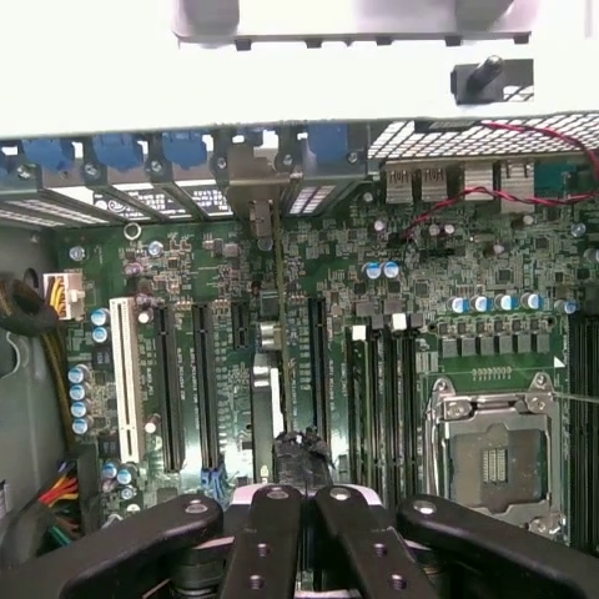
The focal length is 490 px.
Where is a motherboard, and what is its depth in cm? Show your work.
Pixel: (417, 348)
Edge pixels: (67, 344), (569, 356)
Apparent span = sqrt((569 - 67)^2 + (356 - 344)^2) = 502 px
Real span ≈ 27.5 cm
Depth = focal length * real span / apparent span = 490 * 27.5 / 502 = 26.8 cm
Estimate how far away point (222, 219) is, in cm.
25.9
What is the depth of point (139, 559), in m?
0.087
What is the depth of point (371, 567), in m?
0.079
